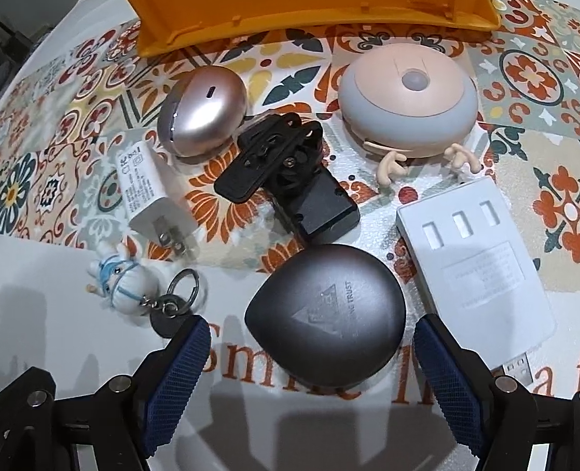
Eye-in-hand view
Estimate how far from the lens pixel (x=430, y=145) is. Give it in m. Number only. 0.128
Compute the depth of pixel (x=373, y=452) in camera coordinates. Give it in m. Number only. 0.109
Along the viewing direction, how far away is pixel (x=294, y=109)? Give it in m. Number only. 0.175
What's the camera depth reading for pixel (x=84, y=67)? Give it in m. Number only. 0.287
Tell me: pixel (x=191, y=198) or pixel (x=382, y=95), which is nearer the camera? pixel (x=382, y=95)
